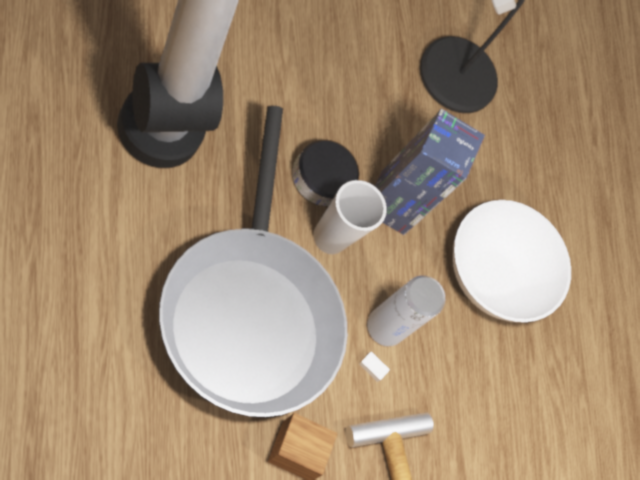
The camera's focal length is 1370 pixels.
[request] Does pixel (237,33) lie beyond 400 centimetres of the camera?
[reply] no
[request] depth from camera for the box near (427,170)
[reply] 170 centimetres
[request] Report the depth value at the can near (406,310).
[reply] 167 centimetres
[request] How far away does pixel (245,298) sit from the point where this was shot?
[reply] 173 centimetres
[request] What is the Euclidean distance between the block near (374,366) and the box near (427,170)?
[reply] 26 centimetres
[request] depth from camera for pixel (379,399)
[reply] 175 centimetres
[request] Check which of pixel (459,261) and pixel (15,453) is farther from the camera.
[reply] pixel (459,261)
